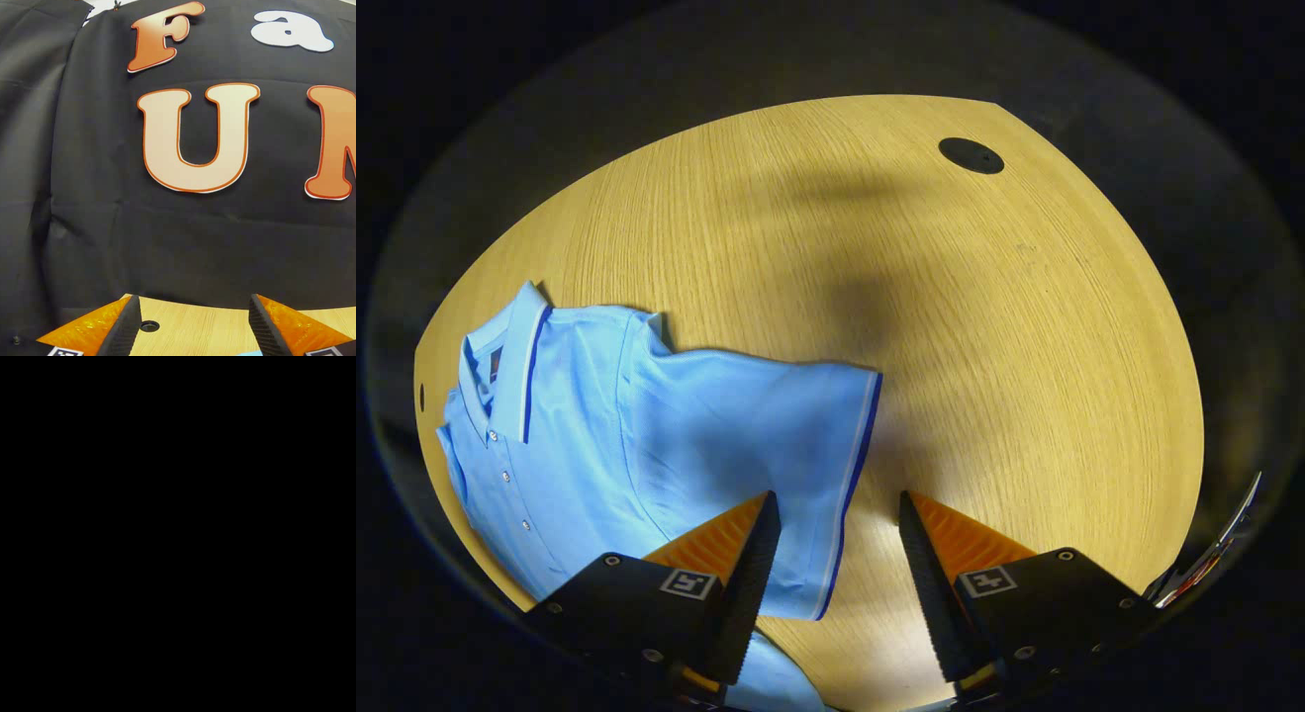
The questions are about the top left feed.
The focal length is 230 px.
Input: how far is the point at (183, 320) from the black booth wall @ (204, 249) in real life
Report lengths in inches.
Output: Just about 9.2 inches.
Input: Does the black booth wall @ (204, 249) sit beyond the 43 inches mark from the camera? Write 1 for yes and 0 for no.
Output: 0
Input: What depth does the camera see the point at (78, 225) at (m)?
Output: The point at (78, 225) sits about 0.580 meters away.
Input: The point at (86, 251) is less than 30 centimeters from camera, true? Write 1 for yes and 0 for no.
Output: 0
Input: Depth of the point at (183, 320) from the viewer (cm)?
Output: Looks like 47.6 centimeters.
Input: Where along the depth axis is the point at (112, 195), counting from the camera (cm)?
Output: The point at (112, 195) sits about 62.8 centimeters away.
